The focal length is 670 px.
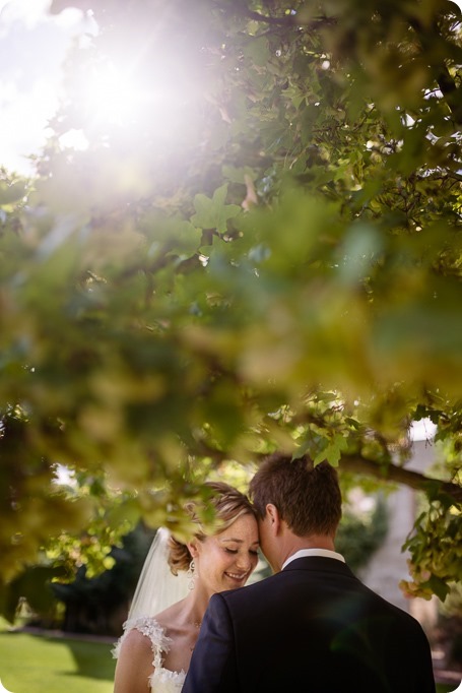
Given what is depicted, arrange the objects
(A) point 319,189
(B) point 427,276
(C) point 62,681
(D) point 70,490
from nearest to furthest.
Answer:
(B) point 427,276
(D) point 70,490
(A) point 319,189
(C) point 62,681

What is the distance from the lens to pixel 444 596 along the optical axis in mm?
2469

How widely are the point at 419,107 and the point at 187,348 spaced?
130 cm

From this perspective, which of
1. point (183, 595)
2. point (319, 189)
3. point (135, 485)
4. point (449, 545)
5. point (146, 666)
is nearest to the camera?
point (135, 485)

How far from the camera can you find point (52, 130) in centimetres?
294

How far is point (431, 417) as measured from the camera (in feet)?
7.53

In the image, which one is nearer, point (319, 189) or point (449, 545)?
point (319, 189)

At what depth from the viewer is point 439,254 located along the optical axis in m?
1.45

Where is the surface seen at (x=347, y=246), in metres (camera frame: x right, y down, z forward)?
(0.11, -0.09, 0.60)

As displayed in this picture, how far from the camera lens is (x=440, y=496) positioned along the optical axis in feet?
8.23

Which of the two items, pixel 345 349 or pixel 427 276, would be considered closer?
pixel 345 349

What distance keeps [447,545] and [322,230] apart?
224 centimetres

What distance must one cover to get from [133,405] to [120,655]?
2941mm

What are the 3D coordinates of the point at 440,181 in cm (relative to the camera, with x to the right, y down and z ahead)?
(63, -50, 201)

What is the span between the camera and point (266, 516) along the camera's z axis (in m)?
2.82

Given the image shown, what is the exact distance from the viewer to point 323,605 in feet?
7.42

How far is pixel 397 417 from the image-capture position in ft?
4.40

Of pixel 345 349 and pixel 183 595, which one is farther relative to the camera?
pixel 183 595

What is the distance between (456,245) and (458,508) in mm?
1660

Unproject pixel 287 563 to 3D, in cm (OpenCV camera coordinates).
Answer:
(21, 82, 251)

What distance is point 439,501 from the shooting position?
2.58 meters

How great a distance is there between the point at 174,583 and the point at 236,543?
137 centimetres

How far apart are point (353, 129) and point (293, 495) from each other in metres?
1.41
